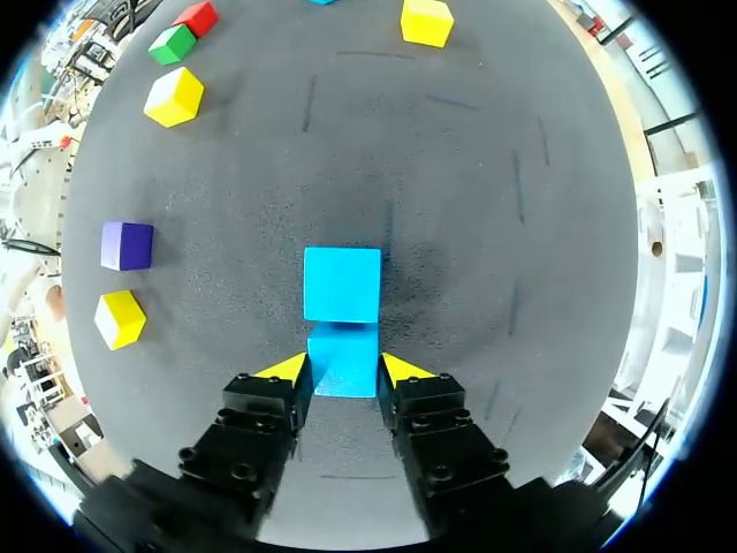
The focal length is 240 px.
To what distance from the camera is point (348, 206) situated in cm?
12.0

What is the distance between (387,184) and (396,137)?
0.094 feet

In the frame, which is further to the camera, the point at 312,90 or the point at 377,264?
the point at 312,90

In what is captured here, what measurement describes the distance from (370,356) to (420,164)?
0.098 metres

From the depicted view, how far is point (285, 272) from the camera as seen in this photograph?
0.123 metres

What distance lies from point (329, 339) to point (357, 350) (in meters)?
0.012

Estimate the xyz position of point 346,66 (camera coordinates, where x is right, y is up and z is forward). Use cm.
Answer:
(-0.4, 12.7, 11.4)

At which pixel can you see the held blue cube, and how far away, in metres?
[343,349], 0.090 metres

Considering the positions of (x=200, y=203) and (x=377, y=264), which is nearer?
(x=377, y=264)

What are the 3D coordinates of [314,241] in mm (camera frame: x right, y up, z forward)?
(-19, 14, 122)

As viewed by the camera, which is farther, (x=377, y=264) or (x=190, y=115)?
(x=190, y=115)

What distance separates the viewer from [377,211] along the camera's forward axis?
120mm

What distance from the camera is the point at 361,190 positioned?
119 mm

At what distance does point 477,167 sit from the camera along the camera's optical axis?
11.6 cm

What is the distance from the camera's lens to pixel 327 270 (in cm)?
9.2

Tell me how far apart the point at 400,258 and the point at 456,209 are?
41mm

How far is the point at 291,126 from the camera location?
0.386 feet

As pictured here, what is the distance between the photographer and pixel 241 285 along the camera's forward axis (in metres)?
0.124
